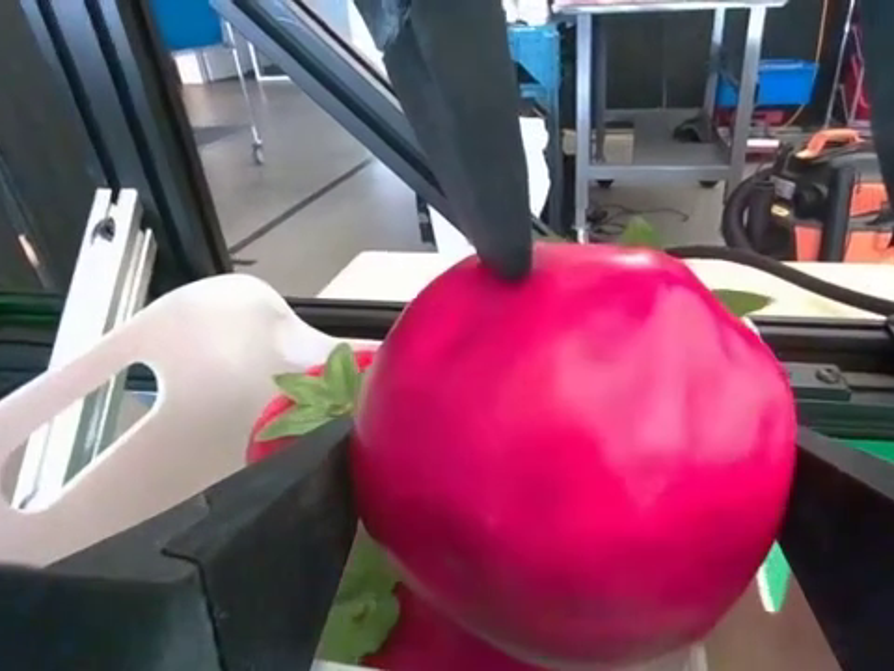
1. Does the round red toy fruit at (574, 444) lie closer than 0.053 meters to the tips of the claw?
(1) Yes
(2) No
(1) Yes
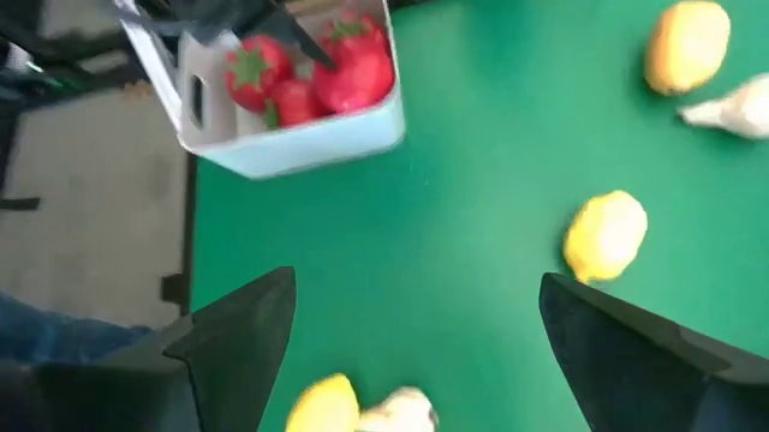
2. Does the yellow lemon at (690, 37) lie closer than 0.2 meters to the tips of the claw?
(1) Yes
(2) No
(2) No
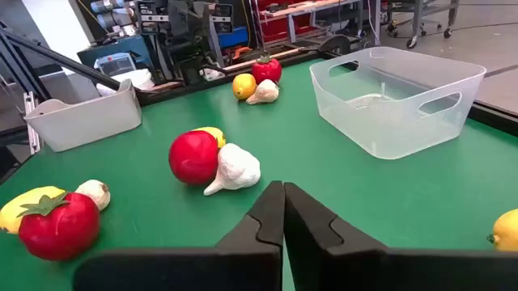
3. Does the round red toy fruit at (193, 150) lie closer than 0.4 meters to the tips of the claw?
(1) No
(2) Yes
(2) Yes
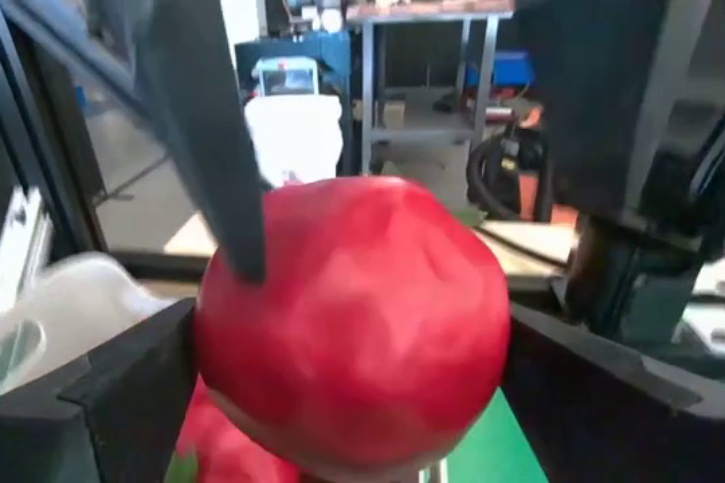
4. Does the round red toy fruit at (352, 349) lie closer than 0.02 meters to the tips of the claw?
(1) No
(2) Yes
(1) No
